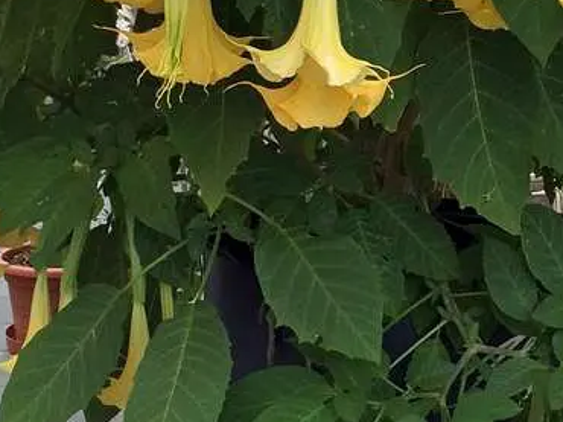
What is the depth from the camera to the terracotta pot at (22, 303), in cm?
440.6
